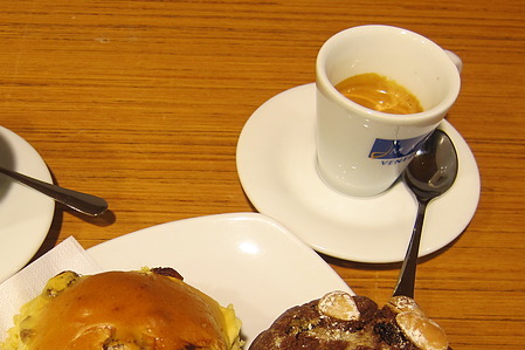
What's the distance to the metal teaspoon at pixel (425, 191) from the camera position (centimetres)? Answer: 37.0 centimetres
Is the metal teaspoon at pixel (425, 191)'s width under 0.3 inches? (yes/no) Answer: no
